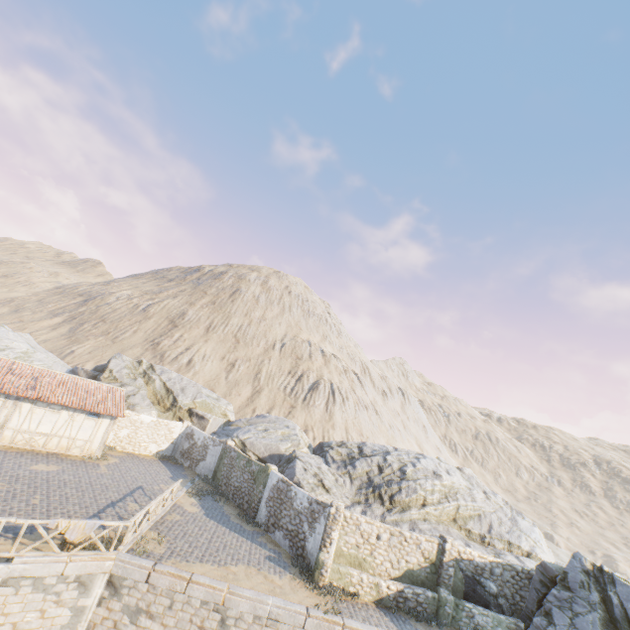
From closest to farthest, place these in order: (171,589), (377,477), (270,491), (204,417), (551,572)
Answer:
(171,589)
(551,572)
(270,491)
(377,477)
(204,417)

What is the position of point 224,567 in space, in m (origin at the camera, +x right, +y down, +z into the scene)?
(-3.81, 10.69, 13.36)

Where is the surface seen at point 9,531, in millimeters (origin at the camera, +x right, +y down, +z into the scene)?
(-10966, 7791, 11362)

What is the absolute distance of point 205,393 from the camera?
113 feet

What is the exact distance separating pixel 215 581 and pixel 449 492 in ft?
61.0

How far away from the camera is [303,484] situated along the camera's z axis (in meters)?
20.6

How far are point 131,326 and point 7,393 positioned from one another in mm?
45987

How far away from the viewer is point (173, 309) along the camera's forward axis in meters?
70.4

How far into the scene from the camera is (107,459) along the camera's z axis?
2223 cm

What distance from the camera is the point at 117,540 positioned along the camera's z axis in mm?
12905

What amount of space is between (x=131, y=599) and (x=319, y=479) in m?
12.6

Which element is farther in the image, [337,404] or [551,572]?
[337,404]

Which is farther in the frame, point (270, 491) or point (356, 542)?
point (270, 491)

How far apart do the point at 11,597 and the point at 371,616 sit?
12839 millimetres

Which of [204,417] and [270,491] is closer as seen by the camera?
[270,491]

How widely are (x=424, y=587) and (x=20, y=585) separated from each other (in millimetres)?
16358

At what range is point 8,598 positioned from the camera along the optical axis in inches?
386

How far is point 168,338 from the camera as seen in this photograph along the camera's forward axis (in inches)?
2328

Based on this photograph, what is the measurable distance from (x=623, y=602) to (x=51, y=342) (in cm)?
6947

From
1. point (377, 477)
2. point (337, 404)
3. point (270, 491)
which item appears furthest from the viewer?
point (337, 404)

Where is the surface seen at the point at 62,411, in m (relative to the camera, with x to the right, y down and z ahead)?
(-16.51, 6.34, 20.68)

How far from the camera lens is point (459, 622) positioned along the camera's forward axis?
47.7 ft

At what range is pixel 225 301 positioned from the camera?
77.8 metres
